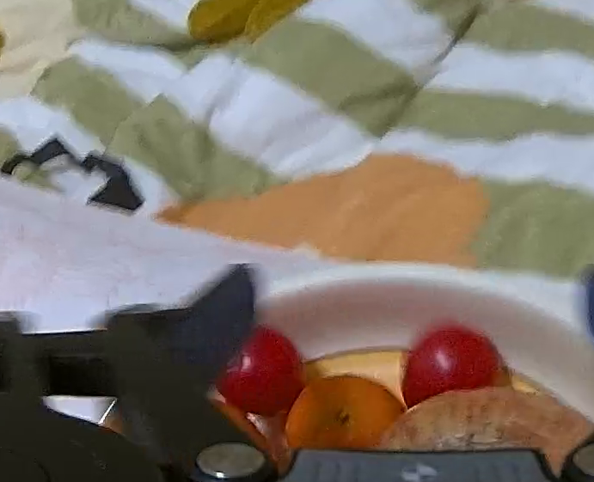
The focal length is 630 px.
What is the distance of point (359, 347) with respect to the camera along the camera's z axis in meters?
0.215

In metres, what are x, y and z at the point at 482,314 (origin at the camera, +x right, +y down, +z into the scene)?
(0.057, 0.024, 0.197)

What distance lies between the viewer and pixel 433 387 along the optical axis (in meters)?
0.178

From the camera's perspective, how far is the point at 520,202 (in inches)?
16.08

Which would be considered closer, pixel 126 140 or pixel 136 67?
pixel 126 140

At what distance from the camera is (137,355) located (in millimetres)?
88

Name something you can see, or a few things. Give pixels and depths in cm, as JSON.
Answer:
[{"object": "tomatoes", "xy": [450, 363], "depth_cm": 17.9}, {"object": "bowl", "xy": [528, 308], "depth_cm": 18.9}, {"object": "small orange", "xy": [343, 415], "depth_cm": 18.2}]

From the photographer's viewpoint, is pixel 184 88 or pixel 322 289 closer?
pixel 322 289

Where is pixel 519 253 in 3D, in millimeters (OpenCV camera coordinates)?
(138, 10, 385)

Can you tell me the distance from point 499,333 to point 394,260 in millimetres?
209

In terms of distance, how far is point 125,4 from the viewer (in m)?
0.700

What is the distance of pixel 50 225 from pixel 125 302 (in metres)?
0.085

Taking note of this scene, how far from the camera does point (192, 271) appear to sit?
0.926 feet

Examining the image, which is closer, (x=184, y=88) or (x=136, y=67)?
(x=184, y=88)

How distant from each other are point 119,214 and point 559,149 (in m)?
0.308

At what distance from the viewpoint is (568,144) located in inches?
17.41

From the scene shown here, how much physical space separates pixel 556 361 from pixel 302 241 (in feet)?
0.859

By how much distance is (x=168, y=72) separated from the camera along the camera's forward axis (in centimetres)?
65.3
